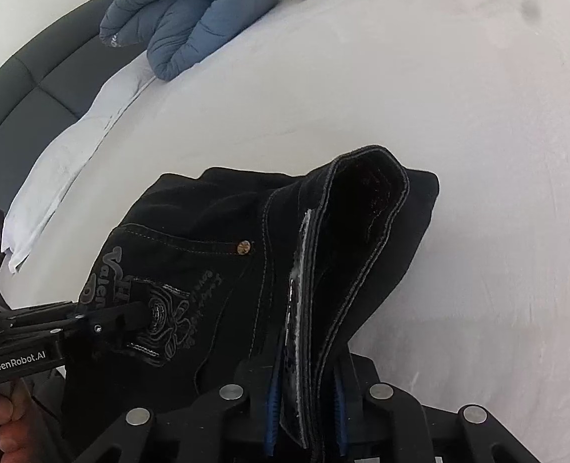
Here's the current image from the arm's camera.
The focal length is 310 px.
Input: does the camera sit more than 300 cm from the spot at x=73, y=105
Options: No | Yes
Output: No
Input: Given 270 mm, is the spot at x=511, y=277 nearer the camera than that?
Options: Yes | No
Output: Yes
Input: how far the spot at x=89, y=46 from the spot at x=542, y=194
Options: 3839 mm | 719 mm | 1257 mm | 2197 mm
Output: 2197 mm
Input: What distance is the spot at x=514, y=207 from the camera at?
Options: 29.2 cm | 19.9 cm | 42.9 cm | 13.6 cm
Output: 19.9 cm
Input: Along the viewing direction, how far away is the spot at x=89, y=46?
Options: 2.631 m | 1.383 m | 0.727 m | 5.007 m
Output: 1.383 m
